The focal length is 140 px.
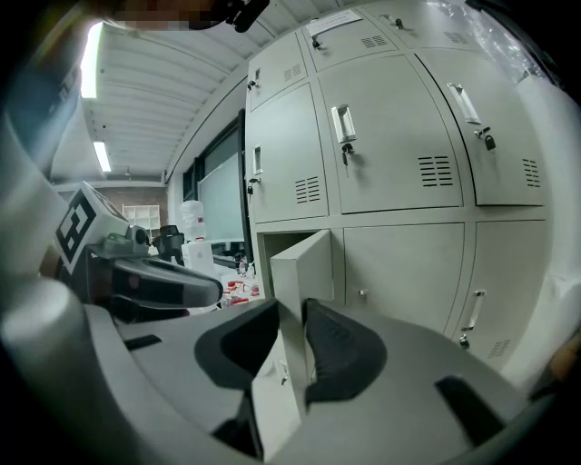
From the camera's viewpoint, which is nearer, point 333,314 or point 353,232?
point 333,314

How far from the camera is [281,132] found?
36.4 centimetres

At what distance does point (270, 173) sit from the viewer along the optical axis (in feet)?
1.325

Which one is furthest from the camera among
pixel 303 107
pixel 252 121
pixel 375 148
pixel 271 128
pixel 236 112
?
pixel 236 112

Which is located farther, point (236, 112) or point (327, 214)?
point (236, 112)

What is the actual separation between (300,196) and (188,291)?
1.042ft

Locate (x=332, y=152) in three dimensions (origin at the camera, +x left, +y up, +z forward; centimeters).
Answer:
(-9.6, 19.0, 29.2)

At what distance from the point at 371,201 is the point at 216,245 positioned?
270.8 cm

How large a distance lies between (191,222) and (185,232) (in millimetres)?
148

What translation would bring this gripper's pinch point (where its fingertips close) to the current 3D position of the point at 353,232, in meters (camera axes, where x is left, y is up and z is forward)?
(-0.143, 0.053, 0.183)

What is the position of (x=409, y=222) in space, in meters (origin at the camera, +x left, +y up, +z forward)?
(-0.232, 0.020, 0.222)

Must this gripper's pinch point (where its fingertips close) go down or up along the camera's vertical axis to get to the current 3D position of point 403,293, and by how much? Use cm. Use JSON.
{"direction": "down", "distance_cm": 8.2}

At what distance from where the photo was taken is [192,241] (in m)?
1.396

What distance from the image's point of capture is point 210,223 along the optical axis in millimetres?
2341

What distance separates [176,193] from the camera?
2.857 meters

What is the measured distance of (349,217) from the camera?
0.291 meters

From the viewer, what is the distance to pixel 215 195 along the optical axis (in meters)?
2.129

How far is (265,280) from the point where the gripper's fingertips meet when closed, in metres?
0.414

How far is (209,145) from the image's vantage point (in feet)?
7.004

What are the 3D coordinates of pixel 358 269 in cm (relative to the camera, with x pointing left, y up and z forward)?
(-15.1, -8.5, 29.1)

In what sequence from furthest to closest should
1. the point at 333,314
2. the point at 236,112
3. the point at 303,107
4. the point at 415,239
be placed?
the point at 236,112 → the point at 303,107 → the point at 415,239 → the point at 333,314

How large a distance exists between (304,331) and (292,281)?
5.1cm

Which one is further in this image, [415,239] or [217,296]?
[415,239]

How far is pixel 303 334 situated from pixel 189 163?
3914 mm

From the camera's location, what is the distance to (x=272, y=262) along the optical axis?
10.3 centimetres

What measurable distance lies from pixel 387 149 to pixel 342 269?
11.22 inches

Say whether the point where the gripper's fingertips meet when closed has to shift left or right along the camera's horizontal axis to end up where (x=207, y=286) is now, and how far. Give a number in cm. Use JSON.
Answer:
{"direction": "left", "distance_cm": 7.2}
